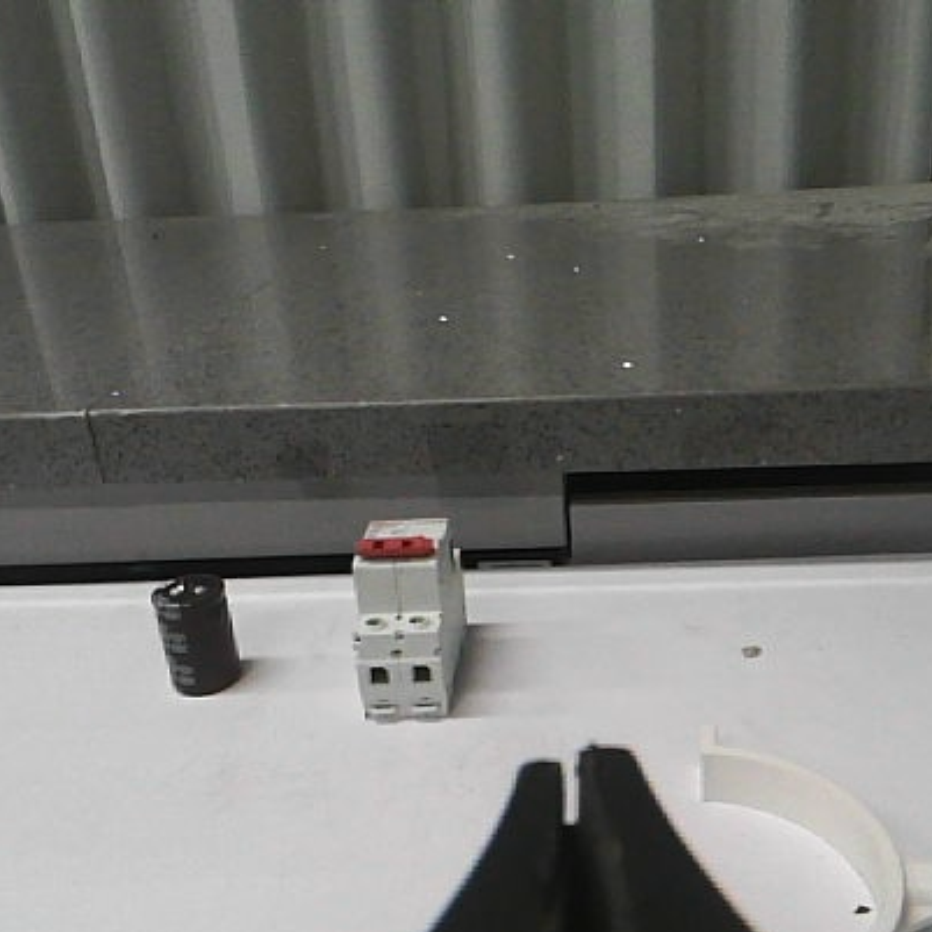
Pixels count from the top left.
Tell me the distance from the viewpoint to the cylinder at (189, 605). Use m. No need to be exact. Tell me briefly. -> Looking through the camera, the cylinder at (189, 605) is about 0.48 metres away.
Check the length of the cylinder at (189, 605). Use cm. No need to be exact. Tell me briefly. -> In the real world, the longest dimension of the cylinder at (189, 605) is about 5 centimetres.
